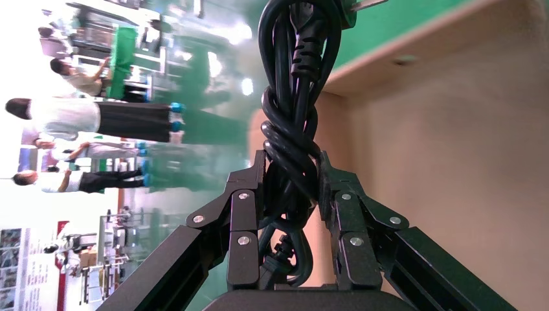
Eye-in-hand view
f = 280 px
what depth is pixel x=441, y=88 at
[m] 0.238 m
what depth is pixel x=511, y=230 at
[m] 0.197 m
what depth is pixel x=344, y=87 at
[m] 0.296 m
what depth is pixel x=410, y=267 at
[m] 0.098 m
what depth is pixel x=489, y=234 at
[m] 0.208 m
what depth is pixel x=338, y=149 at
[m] 0.312 m
